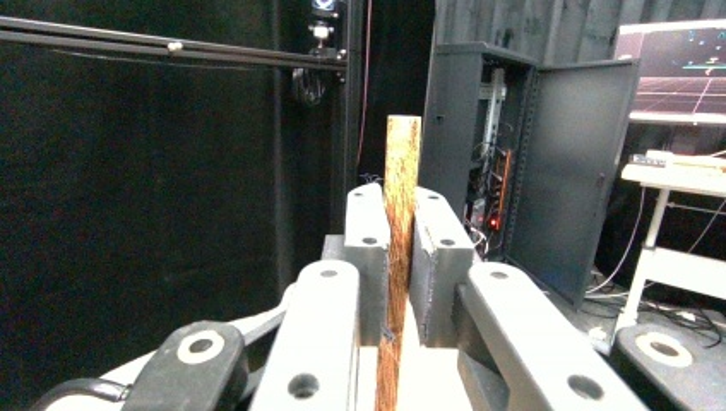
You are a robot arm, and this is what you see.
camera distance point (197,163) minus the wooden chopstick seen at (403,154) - 1021 mm
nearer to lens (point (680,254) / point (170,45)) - point (170,45)
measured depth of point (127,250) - 1029 mm
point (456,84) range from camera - 1432 mm
